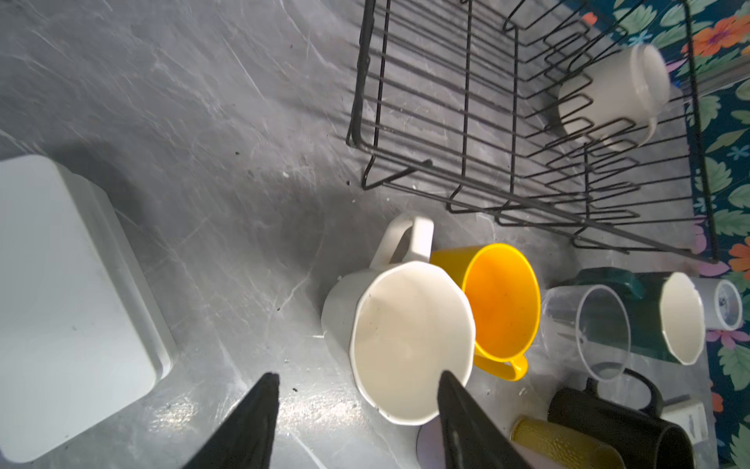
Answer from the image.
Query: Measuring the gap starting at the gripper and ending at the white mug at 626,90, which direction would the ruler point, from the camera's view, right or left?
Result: Right.
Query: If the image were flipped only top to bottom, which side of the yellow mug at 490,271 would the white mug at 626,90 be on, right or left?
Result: Right.
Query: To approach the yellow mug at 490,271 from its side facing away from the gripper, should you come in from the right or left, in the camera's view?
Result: Right.
